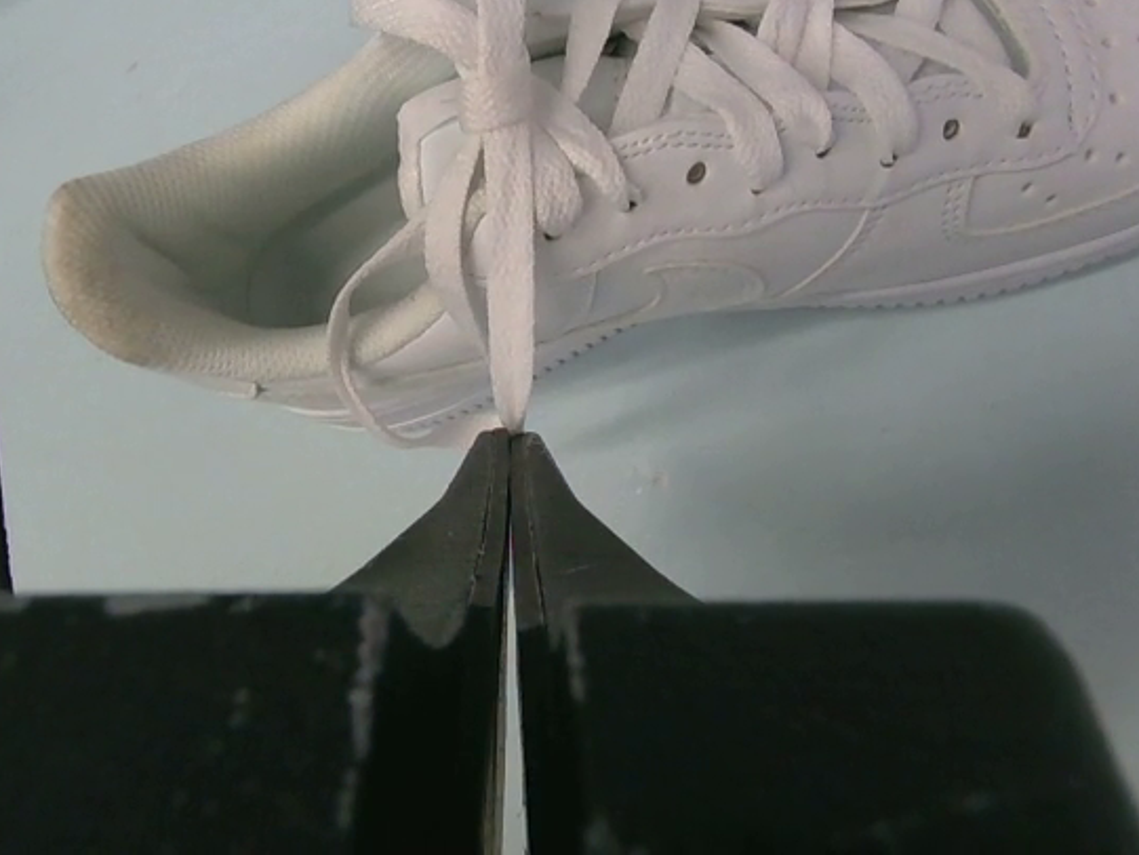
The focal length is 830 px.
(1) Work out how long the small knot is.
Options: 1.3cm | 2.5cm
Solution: 1.3cm
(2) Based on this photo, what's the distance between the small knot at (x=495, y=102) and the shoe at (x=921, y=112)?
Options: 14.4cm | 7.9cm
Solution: 7.9cm
